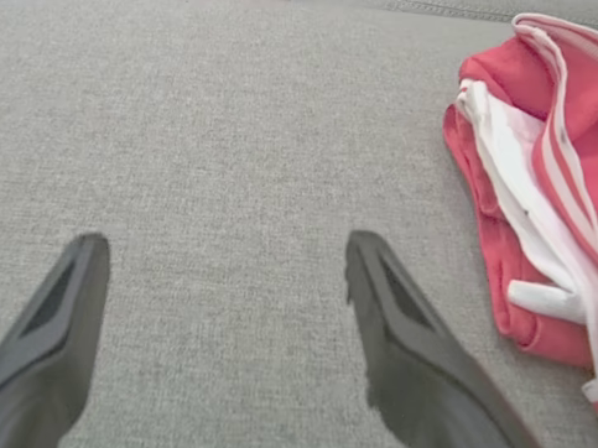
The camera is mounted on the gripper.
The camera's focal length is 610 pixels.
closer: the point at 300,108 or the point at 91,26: the point at 300,108
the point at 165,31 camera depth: 34.3 centimeters
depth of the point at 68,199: 21.0 centimeters
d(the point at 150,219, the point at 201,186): 2.7 centimeters
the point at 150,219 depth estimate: 20.9 centimeters
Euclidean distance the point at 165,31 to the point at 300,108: 11.5 centimeters
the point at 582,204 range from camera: 20.2 centimeters
